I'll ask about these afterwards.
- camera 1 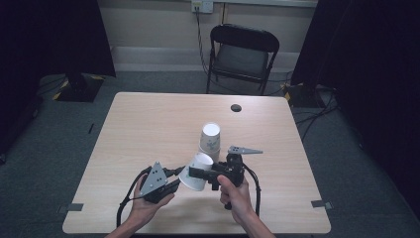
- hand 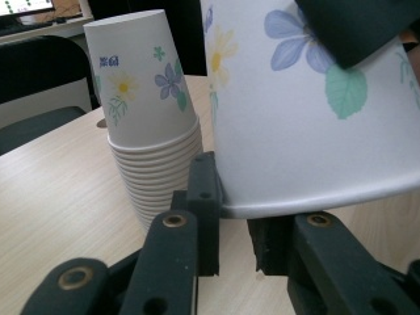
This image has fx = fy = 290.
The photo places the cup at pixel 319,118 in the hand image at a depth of 3.0 inches.
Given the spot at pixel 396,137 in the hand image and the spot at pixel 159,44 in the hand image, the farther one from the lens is the spot at pixel 159,44 in the hand image.
